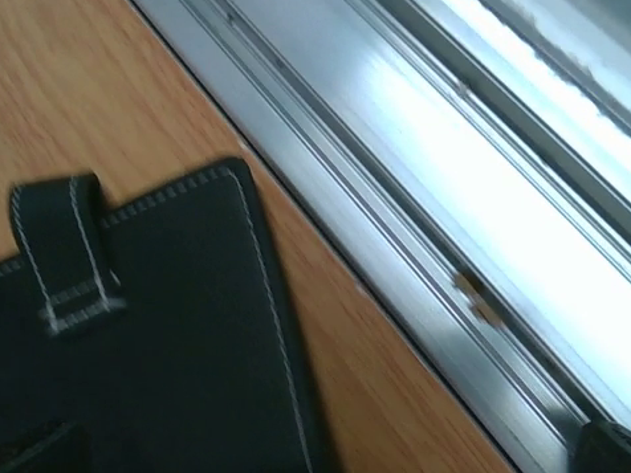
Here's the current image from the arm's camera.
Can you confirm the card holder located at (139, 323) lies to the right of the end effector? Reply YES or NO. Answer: NO
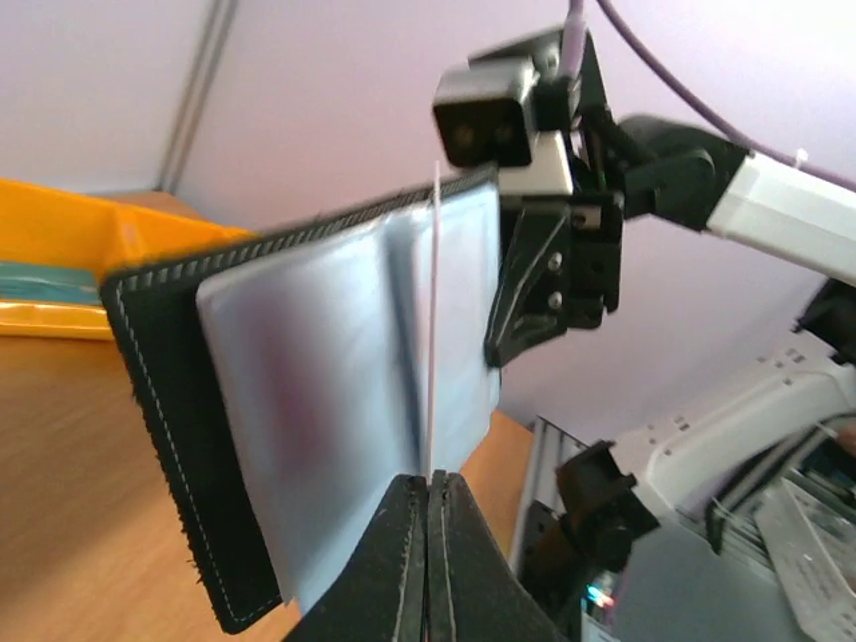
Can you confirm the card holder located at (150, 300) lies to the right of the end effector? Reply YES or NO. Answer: NO
